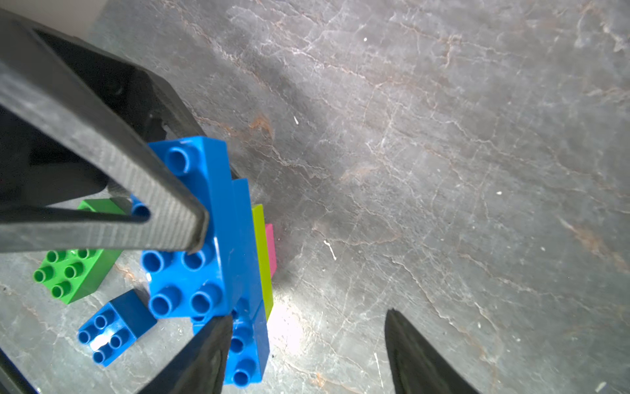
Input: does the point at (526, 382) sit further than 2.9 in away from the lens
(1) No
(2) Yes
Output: (2)
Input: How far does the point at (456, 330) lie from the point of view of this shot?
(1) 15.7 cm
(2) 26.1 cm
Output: (1)
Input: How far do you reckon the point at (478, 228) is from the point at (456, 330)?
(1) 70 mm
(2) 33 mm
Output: (1)
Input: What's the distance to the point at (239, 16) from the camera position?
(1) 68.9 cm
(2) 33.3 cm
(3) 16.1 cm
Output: (3)
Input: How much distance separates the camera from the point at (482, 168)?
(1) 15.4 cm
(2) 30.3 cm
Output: (1)
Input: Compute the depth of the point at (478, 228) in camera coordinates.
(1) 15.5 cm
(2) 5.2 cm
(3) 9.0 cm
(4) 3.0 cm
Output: (1)
